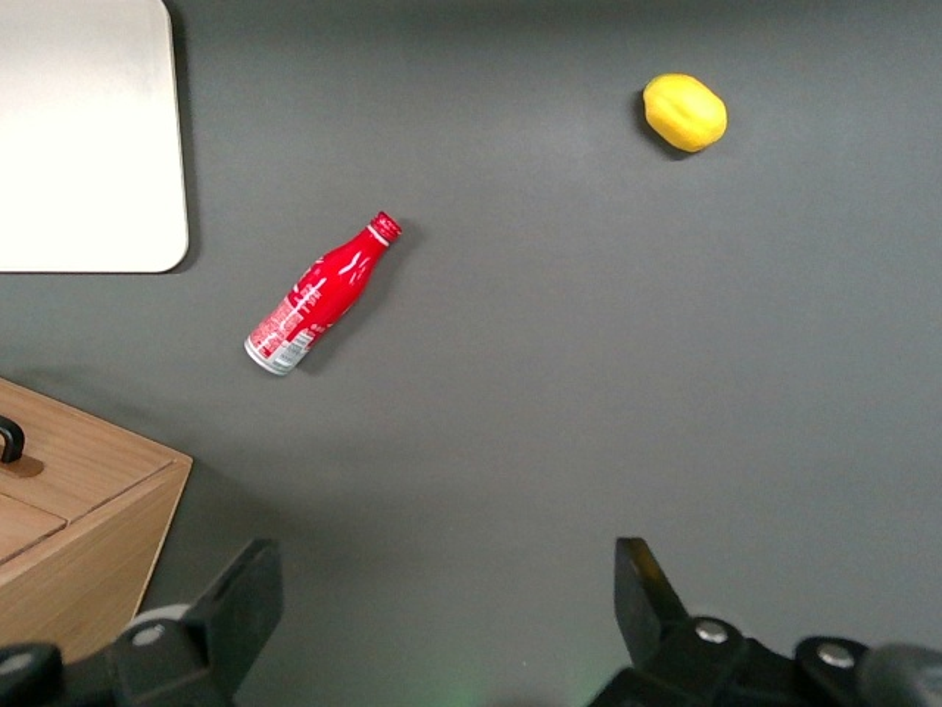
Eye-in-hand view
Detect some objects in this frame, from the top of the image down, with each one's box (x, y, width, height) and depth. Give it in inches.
- white tray: [0, 0, 188, 272], 22.1 in
- yellow lemon: [643, 74, 84, 78], 19.9 in
- red bottle: [244, 212, 156, 164], 20.4 in
- wooden drawer box: [0, 379, 191, 282], 18.2 in

